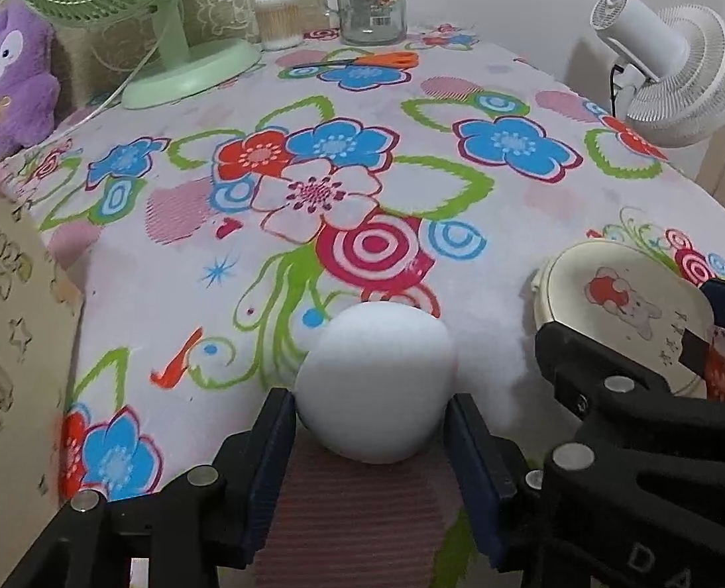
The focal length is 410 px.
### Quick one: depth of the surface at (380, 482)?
Around 115 mm.

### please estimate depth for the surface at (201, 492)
Around 66 mm.

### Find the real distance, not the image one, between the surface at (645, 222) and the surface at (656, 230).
Around 7 mm.

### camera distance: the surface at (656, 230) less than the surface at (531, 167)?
Yes.

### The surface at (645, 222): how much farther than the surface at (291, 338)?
Around 28 mm.

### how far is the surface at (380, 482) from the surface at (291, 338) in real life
Around 64 mm.

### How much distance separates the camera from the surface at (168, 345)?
Around 154 mm.

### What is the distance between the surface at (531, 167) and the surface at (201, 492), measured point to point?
Around 227 mm.

